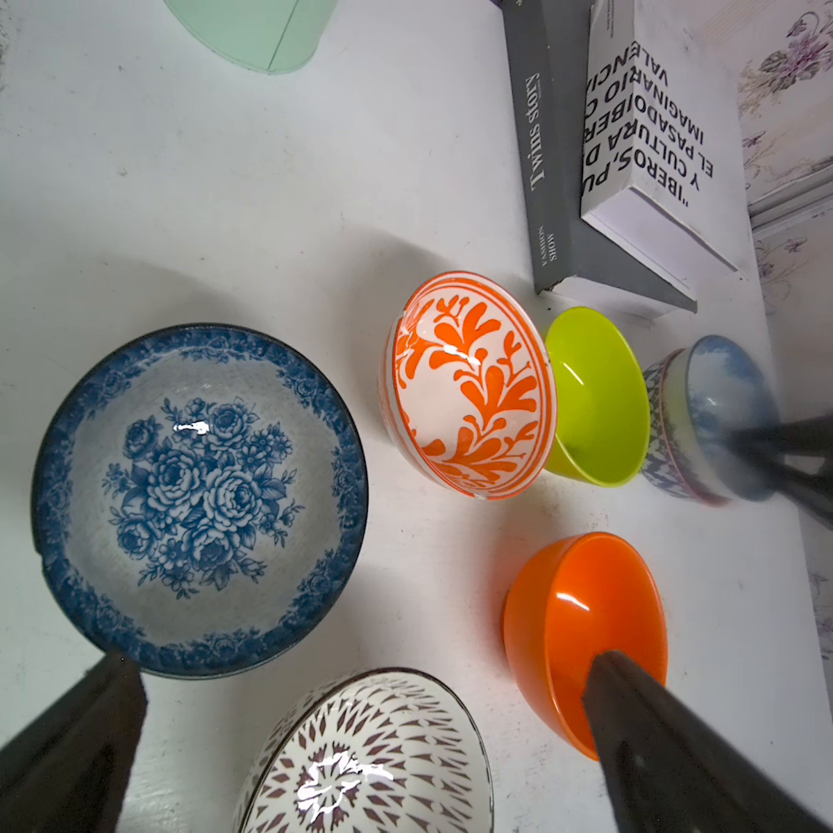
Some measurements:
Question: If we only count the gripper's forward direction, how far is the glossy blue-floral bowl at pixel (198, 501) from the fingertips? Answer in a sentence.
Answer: The approach depth from the fingertips to the glossy blue-floral bowl at pixel (198, 501) is about 10.9 cm.

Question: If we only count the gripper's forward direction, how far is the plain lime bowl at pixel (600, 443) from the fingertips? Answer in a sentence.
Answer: The approach depth from the fingertips to the plain lime bowl at pixel (600, 443) is about 23.2 cm.

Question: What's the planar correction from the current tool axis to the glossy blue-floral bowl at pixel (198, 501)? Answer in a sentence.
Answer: The sideways and vertical offset from the gripper's axis to the glossy blue-floral bowl at pixel (198, 501) is 7.7 cm left and 4.2 cm down.

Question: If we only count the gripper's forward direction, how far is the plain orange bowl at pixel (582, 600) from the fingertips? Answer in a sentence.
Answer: The approach depth from the fingertips to the plain orange bowl at pixel (582, 600) is about 15.9 cm.

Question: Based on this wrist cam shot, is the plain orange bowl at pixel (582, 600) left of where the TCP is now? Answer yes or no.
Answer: no

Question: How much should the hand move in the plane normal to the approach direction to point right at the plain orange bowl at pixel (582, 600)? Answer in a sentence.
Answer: In gripper coordinates, pointing the fingers straight at the plain orange bowl at pixel (582, 600) calls for a shift of 14.0 cm right and 15.4 cm down.

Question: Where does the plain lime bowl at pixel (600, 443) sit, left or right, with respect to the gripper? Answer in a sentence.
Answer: With respect to the fingers, the plain lime bowl at pixel (600, 443) is located on the right.

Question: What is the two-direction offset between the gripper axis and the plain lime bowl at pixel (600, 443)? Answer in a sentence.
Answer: To center the plain lime bowl at pixel (600, 443) on the tool axis, the gripper moves 17.0 cm right and 8.6 cm down.

